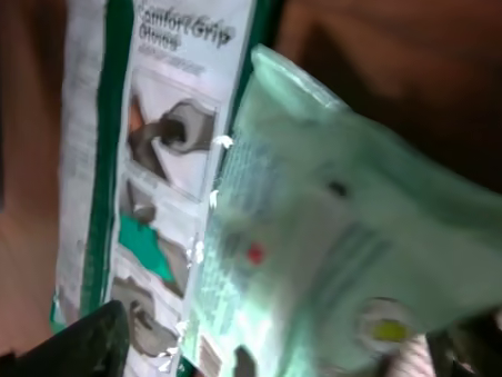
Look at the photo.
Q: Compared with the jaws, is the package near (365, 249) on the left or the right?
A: right
